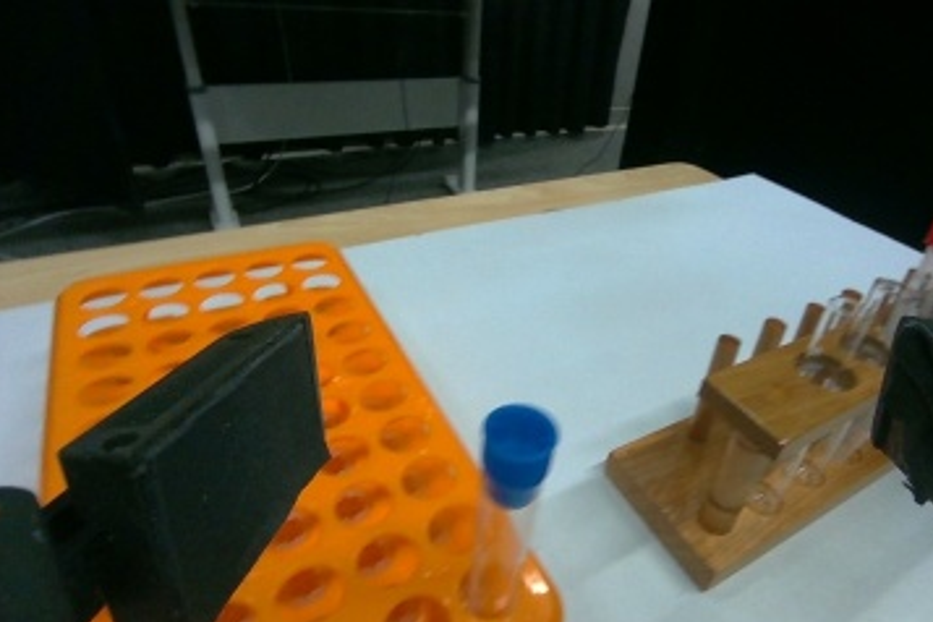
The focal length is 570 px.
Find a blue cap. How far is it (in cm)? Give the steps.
Pixel: (518, 429)
Opposite edges: (521, 406), (521, 505)
Span in the image = 505 - 406 = 99 px
Real span ~ 2.2 cm
Depth = focal length * real span / span in the image = 570 * 2.2 / 99 = 12.7 cm
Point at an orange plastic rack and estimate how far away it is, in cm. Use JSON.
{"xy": [364, 563], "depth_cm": 17.0}
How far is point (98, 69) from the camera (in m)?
1.232
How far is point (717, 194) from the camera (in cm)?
57.4
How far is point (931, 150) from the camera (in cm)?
91.5
